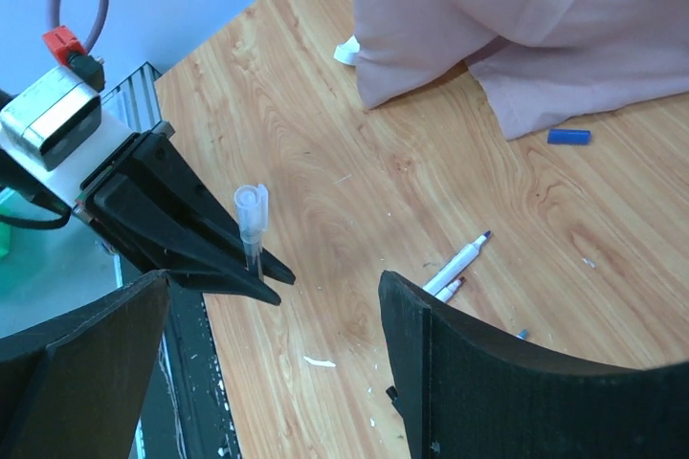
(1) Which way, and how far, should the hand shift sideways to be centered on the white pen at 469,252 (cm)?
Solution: right: 16.2
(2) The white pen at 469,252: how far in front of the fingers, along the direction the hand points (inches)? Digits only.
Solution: 5.2
